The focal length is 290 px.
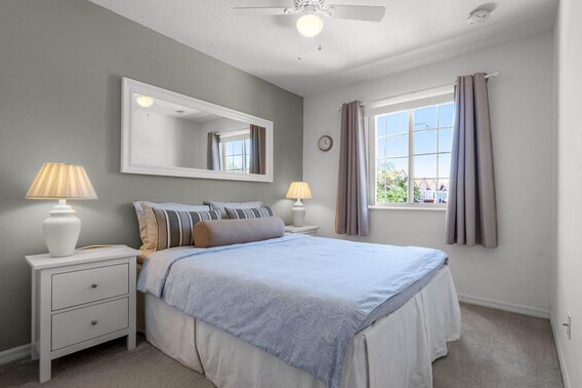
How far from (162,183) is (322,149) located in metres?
2.21

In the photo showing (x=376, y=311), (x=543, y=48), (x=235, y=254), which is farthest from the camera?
(x=543, y=48)

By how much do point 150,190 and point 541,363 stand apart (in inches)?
128

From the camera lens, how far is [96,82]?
2427 millimetres

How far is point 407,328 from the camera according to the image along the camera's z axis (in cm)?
145

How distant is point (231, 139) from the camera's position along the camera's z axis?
11.1ft

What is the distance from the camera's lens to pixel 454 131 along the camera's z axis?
2936mm

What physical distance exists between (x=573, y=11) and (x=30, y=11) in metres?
3.38

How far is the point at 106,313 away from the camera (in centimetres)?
199

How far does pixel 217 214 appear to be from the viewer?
9.34ft

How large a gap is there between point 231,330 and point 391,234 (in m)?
2.54

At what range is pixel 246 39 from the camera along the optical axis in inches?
113

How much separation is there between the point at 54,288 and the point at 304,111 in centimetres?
359

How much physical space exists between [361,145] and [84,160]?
9.28 ft

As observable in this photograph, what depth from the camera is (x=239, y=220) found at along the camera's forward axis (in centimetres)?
260

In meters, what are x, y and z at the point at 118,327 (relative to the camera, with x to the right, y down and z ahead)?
(-1.17, 0.91, 2.05)

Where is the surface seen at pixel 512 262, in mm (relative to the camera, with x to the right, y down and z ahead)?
(2122, 650, 2697)

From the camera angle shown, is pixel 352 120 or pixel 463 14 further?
pixel 352 120

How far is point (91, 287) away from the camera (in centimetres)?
193

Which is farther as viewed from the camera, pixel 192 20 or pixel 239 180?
pixel 239 180

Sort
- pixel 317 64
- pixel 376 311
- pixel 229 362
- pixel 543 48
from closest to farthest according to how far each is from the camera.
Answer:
pixel 376 311 < pixel 229 362 < pixel 543 48 < pixel 317 64

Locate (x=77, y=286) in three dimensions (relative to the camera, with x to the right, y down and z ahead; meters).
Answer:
(-1.32, 0.57, 1.88)

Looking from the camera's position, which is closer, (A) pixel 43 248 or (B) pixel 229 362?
(B) pixel 229 362
